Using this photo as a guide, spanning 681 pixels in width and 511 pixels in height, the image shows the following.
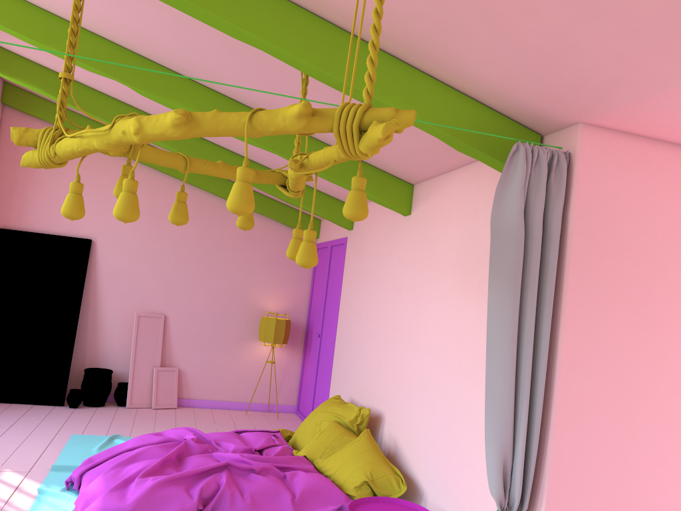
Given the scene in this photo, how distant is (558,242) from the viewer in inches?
127

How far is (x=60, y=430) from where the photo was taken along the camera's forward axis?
649cm

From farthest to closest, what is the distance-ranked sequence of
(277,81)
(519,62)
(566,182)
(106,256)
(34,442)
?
(106,256) > (34,442) > (277,81) > (566,182) > (519,62)

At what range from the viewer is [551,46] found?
8.82ft

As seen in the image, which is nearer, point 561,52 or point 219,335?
point 561,52

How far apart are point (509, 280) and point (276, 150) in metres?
2.66

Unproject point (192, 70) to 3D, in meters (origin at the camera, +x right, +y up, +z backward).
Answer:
(-1.19, 1.54, -4.75)

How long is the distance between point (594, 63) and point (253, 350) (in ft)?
22.5

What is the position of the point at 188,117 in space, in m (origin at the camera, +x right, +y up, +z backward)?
(-0.55, 0.53, -2.15)

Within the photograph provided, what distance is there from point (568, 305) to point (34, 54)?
5689mm

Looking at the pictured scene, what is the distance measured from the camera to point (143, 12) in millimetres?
4011

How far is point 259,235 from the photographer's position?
8.78 m

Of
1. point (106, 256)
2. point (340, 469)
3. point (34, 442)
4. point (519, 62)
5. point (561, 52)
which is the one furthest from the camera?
point (106, 256)

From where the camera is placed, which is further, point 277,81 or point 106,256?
point 106,256

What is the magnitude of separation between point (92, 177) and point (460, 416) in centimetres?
630

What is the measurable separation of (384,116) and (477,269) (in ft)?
7.52

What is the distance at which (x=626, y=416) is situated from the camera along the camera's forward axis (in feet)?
10.8

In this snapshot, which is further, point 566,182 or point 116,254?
point 116,254

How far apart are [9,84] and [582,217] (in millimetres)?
7593

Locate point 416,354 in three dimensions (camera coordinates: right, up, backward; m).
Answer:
(0.64, -0.77, -4.95)

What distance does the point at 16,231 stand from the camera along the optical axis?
7834 millimetres

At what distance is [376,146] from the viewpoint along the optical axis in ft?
6.72

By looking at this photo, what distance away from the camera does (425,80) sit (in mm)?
3352
